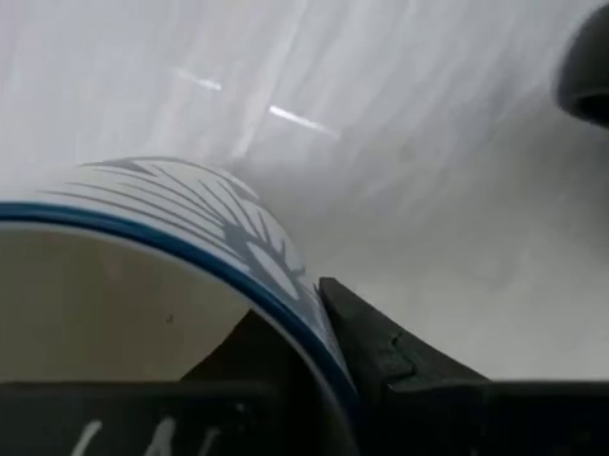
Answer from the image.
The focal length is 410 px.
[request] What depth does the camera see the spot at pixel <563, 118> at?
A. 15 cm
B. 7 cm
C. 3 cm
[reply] A. 15 cm
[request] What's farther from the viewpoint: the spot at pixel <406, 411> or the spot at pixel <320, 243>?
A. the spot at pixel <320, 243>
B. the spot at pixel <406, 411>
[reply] A. the spot at pixel <320, 243>
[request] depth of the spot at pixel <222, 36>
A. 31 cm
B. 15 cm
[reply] B. 15 cm
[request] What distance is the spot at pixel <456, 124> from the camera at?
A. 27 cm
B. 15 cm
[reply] B. 15 cm
